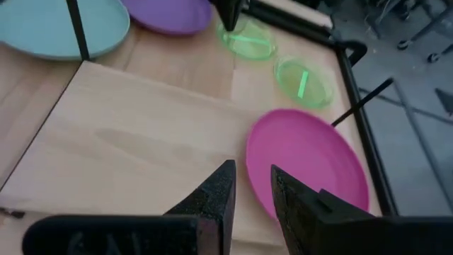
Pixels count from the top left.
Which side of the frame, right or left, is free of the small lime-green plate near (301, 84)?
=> left
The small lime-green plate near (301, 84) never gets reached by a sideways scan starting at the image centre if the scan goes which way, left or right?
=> left
